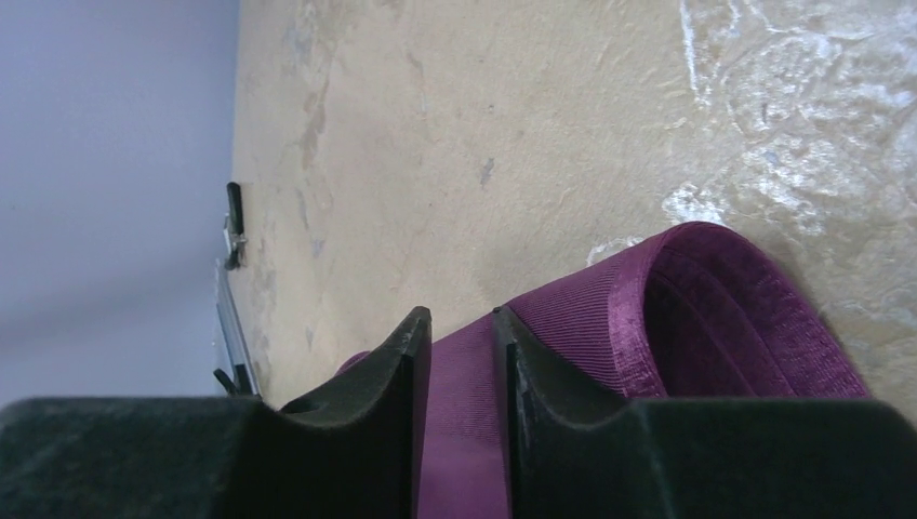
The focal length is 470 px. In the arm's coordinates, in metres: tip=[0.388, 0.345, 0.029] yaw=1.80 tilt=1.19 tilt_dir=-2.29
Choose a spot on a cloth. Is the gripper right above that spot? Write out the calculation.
Cloth: pixel (682, 319)
Where the gripper would land: (484, 313)
Error right in the image ≈ 0.067 m
Error up in the image ≈ 0.006 m
Image right, in the arm's axes = (cos(yaw), sin(yaw)) = (cos(1.80), sin(1.80)) = (-0.227, 0.974)
Image up, in the arm's axes = (-sin(yaw), cos(yaw)) = (-0.974, -0.227)
Move = error right × image right + error up × image up = 0.067 × (-0.227, 0.974) + 0.006 × (-0.974, -0.227) = (-0.021, 0.064) m
Target = tip + move = (0.388, 0.345) + (-0.021, 0.064) = (0.367, 0.409) m
Length of the move = √((-0.021)² + 0.064²) = 0.067 m
Lined up (within 0.02 m)? 0.067 ≥ 0.02, so no
